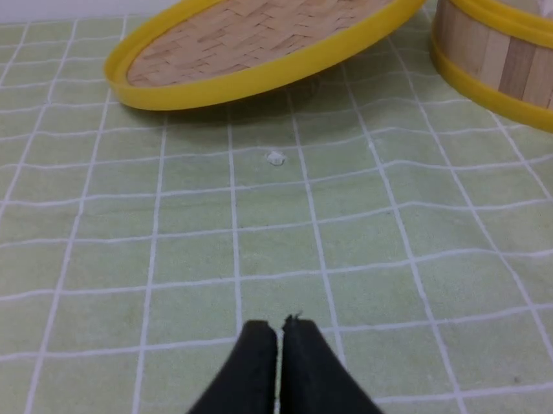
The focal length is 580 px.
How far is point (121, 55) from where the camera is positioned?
495 mm

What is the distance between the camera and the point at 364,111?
43.2 cm

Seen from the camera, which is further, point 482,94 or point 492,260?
point 482,94

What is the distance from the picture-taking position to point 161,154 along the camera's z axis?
404 millimetres

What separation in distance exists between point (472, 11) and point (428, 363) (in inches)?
10.20

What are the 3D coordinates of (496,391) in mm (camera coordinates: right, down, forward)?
(98, 82, 261)

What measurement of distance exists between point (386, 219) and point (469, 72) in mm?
159

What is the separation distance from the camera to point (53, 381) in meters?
0.27

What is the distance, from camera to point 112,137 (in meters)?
0.42

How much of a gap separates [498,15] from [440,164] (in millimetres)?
108

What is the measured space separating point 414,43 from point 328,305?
0.30 m

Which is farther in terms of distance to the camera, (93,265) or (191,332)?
(93,265)

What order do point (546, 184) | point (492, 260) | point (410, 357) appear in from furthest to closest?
1. point (546, 184)
2. point (492, 260)
3. point (410, 357)

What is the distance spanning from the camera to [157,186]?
37.8 cm

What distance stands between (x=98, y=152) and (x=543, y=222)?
290 millimetres

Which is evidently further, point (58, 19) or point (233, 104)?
point (58, 19)

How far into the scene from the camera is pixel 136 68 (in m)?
0.48

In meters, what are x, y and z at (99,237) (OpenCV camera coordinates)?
(-0.104, 0.018, 0.342)

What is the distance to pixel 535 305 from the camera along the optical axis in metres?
0.30

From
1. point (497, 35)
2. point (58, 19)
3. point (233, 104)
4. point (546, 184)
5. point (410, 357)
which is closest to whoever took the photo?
point (410, 357)

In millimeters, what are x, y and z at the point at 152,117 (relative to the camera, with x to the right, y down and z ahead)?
(-94, -68, 442)

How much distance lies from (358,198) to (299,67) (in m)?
0.09

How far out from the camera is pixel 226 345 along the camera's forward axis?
282 millimetres
